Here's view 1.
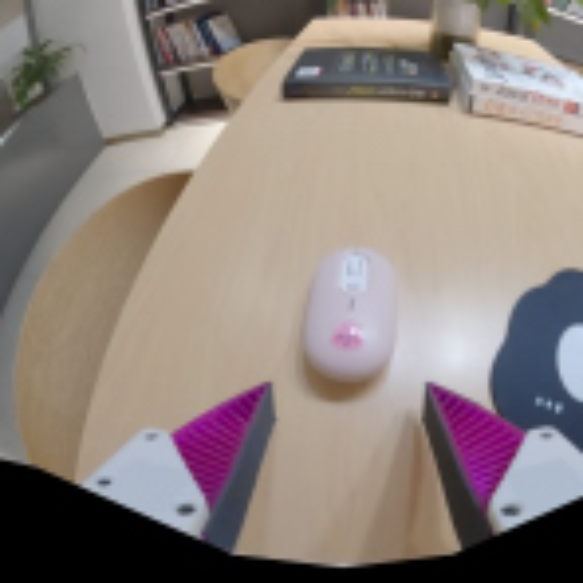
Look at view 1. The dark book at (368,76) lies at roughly 16.4 inches from the camera.
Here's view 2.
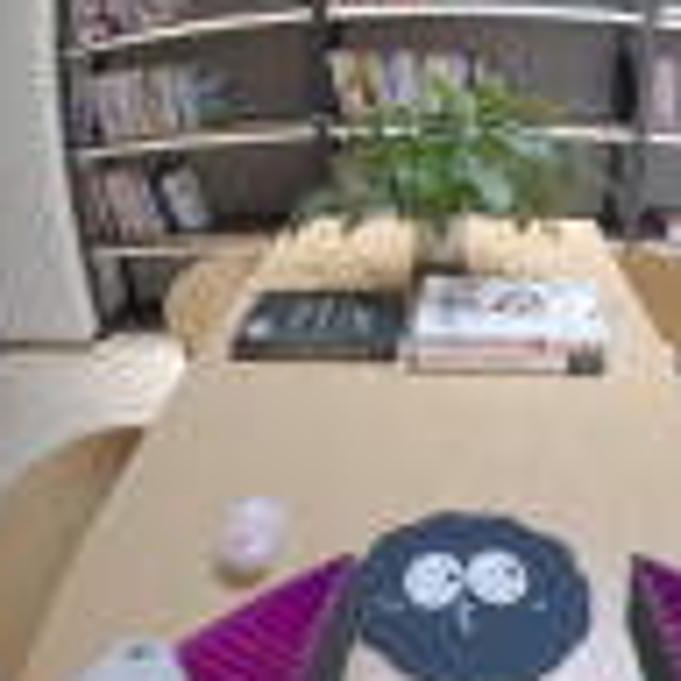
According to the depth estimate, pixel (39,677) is 17.9 inches from the camera.
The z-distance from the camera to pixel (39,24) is 78.3 inches.
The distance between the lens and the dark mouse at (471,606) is 19.8 inches.
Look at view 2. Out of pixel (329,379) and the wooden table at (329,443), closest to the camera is the wooden table at (329,443).
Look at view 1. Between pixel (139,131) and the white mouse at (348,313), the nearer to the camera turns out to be the white mouse at (348,313).
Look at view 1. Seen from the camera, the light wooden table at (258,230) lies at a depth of 12.3 inches.
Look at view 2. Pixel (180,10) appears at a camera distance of 87.1 inches.
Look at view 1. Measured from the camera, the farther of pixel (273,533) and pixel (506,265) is pixel (506,265).
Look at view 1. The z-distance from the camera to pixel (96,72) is 65.9 inches.
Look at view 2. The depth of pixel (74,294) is 100.1 inches.
